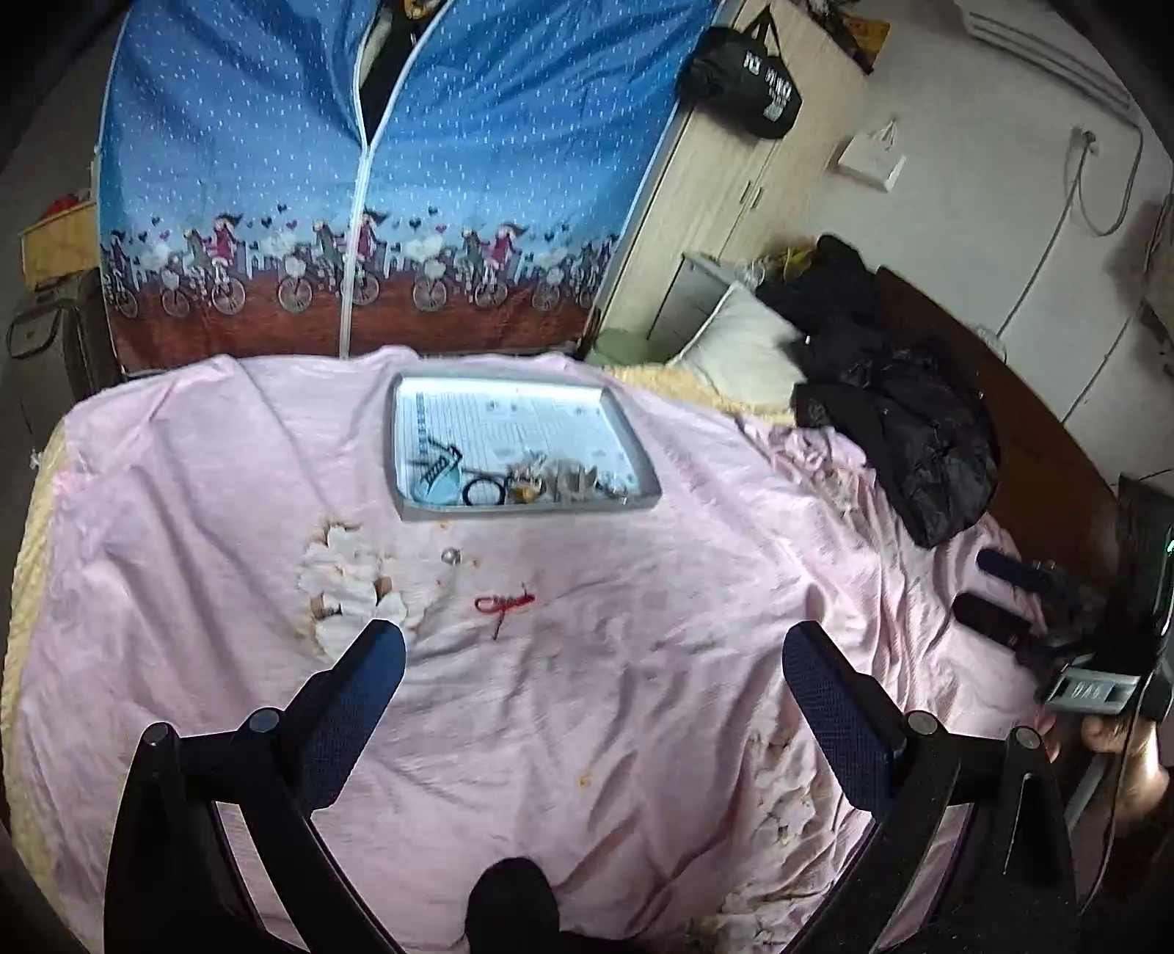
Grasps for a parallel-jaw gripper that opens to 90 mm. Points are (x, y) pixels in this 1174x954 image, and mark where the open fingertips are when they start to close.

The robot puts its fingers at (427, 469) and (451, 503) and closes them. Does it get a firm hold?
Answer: No

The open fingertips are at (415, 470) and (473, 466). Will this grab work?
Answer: Yes

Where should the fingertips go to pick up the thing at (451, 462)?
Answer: [[420, 474], [467, 463]]

